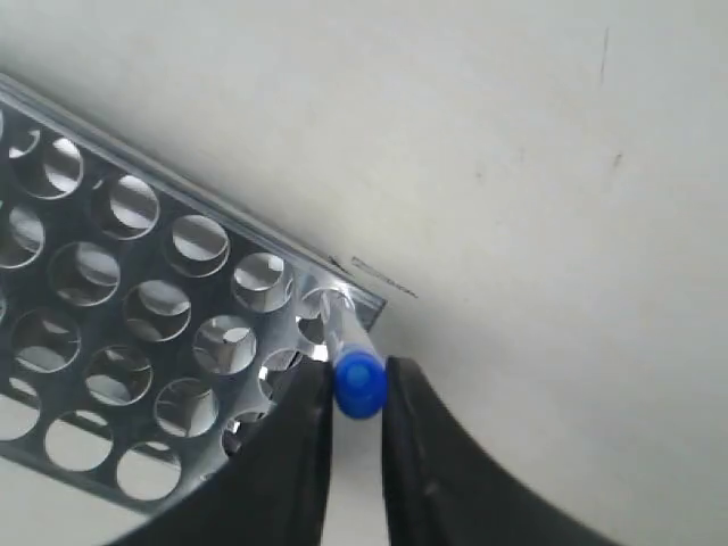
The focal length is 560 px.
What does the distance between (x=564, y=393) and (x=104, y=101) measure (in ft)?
0.945

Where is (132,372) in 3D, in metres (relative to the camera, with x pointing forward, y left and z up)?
(0.202, 0.082, -0.044)

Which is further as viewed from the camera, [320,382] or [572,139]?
[572,139]

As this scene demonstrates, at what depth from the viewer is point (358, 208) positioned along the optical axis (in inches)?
11.43

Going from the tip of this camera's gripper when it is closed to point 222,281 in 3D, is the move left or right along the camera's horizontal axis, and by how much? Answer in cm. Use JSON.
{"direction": "left", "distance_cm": 4.8}

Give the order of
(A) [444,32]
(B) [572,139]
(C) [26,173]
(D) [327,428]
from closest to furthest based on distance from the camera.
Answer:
(D) [327,428] → (C) [26,173] → (A) [444,32] → (B) [572,139]

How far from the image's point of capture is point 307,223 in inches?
11.26

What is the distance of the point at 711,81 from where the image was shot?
32.1cm

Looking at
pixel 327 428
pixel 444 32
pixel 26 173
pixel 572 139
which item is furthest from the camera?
pixel 572 139

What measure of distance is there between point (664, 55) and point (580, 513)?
270 millimetres

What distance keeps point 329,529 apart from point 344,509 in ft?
0.045

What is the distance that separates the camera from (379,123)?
0.286 m

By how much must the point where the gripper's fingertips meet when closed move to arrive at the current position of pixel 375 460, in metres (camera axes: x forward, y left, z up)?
(0.189, -0.008, -0.084)

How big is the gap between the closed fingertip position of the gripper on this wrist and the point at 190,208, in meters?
0.100

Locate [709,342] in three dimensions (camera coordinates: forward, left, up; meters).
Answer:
(0.343, -0.210, -0.057)

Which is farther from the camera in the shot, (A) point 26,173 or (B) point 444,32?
(B) point 444,32

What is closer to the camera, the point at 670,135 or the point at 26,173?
the point at 26,173

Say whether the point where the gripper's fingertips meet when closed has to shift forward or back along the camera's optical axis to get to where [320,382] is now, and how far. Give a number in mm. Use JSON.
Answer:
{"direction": "back", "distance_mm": 18}

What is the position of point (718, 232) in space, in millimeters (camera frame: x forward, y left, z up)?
(335, -210, 10)

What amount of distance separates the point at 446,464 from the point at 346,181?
22.0 centimetres

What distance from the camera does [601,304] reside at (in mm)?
325

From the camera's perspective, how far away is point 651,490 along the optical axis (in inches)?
13.69

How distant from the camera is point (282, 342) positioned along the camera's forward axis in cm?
20.3

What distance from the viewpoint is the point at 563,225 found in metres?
0.315

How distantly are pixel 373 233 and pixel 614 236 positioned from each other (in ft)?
0.462

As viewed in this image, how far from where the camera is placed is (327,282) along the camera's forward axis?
0.202 m

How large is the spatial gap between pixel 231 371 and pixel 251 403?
1.4 centimetres
